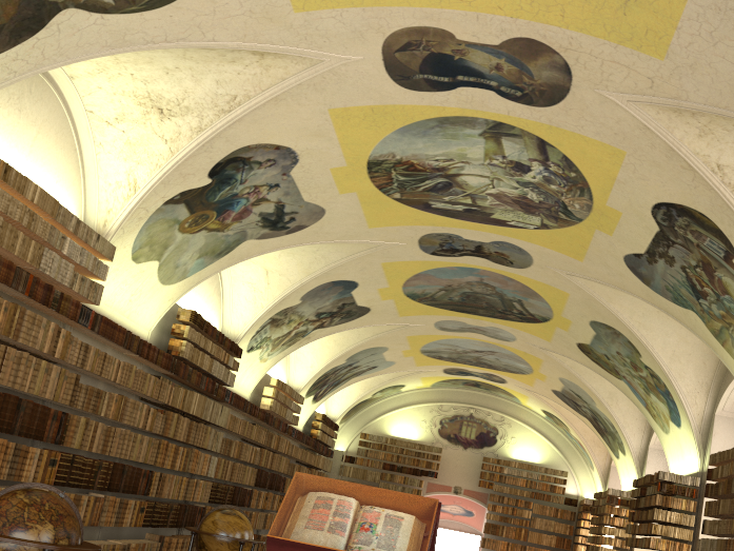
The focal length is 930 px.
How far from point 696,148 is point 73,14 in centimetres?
755

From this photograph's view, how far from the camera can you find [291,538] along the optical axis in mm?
7192

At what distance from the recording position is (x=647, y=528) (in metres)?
20.1

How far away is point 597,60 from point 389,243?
9.10m

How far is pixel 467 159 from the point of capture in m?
15.1

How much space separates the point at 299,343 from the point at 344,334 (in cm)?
299

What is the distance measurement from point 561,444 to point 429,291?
16640 millimetres

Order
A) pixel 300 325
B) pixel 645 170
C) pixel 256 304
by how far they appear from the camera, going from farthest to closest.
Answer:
pixel 300 325 > pixel 256 304 > pixel 645 170

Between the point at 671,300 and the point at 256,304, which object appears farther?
the point at 256,304

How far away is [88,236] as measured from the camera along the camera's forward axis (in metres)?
13.1

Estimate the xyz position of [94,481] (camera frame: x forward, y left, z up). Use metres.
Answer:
(14.45, 4.25, -3.21)

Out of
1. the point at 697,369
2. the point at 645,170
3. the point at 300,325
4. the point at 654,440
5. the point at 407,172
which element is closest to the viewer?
the point at 645,170

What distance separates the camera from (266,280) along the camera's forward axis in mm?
21146

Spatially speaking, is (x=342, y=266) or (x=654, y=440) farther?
(x=654, y=440)

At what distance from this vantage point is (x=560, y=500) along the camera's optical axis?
36.0 metres

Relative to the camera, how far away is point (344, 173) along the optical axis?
15849mm

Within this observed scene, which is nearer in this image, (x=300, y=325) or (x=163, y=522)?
(x=163, y=522)

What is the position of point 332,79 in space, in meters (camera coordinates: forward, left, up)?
(12.71, 0.46, 2.61)

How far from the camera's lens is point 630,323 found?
1968cm

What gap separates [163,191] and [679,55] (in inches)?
304

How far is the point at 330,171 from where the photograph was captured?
51.5 feet

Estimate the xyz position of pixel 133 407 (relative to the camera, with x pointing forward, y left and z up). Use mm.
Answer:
(15556, 3901, -2200)

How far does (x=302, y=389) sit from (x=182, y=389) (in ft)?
38.3
